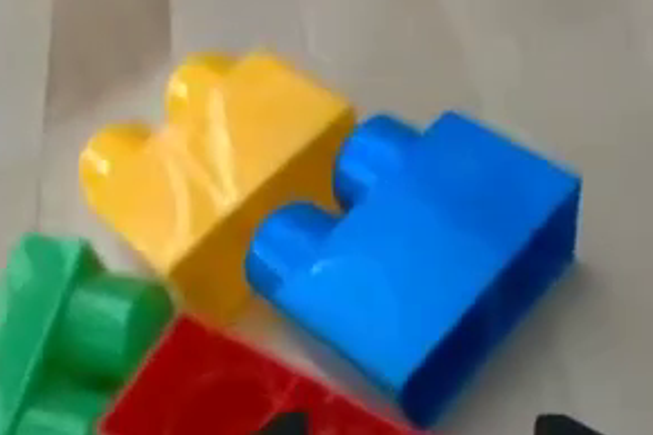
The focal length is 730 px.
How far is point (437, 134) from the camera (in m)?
0.17
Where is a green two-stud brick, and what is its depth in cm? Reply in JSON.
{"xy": [73, 323], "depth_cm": 17.6}
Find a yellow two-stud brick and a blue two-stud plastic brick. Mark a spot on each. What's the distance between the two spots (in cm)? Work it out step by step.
Yellow two-stud brick: at (188, 181), depth: about 18.2 cm
Blue two-stud plastic brick: at (408, 280), depth: about 15.6 cm
Offset across the image: about 5.9 cm
Depth offset = 18.2 - 15.6 = 2.6 cm
Straight-line distance = sqrt(offset across the image^2 + depth offset^2) = sqrt(5.9^2 + 2.6^2) = 6.4 cm
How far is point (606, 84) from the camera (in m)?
0.21
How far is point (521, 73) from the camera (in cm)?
21.5
